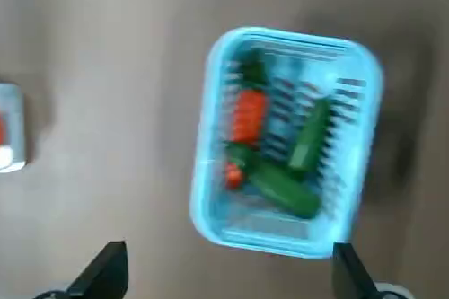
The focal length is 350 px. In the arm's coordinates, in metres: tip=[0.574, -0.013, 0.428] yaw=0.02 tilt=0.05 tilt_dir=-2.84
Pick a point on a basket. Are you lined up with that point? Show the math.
Basket: pixel (309, 67)
Where the gripper would land: (258, 126)
Offset right in the picture ≈ 0.081 m
Offset up in the picture ≈ 0.090 m
Picture right, in the arm's axes = (cos(yaw), sin(yaw)) = (cos(0.02), sin(0.02)) = (1.000, 0.020)
Picture up, in the arm's axes = (-sin(yaw), cos(yaw)) = (-0.020, 1.000)
Move = offset right × picture right + offset up × picture up = 0.081 × (1.000, 0.020) + 0.090 × (-0.020, 1.000) = (0.079, 0.092) m
Target = tip + move = (0.574, -0.013) + (0.079, 0.092) = (0.653, 0.079) m
Distance to move = √(0.079² + 0.092²) = 0.121 m
Lined up (within 0.02 m)? 0.121 ≥ 0.02, so no
